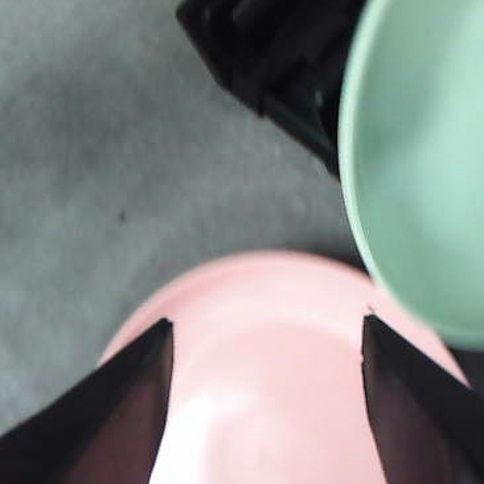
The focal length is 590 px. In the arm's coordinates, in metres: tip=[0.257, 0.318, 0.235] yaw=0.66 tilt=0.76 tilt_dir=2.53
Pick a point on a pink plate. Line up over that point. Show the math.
Pink plate: pixel (267, 409)
Going straight down, the gripper lands at: (371, 384)
Error right in the picture ≈ -0.055 m
Error up in the picture ≈ -0.013 m
Picture right, in the arm's axes = (cos(yaw), sin(yaw)) = (cos(0.66), sin(0.66)) = (0.790, 0.613)
Picture up, in the arm's axes = (-sin(yaw), cos(yaw)) = (-0.613, 0.790)
Move = error right · picture right + error up · picture up = -0.055 · (0.790, 0.613) + (-0.013) · (-0.613, 0.790) = (-0.035, -0.044) m
New position = tip + move = (0.257, 0.318) + (-0.035, -0.044) = (0.222, 0.274) m
Distance to move = √((-0.035)² + (-0.044)²) = 0.056 m
Lined up to begin with (within 0.02 m)? 0.056 ≥ 0.02, so no
